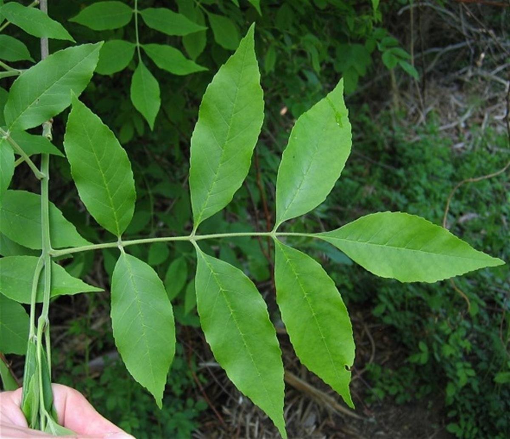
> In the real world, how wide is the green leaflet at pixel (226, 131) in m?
Roughly 0.030 m
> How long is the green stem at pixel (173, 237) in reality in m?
Roughly 0.130 m
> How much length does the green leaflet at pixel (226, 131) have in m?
Roughly 0.102 m
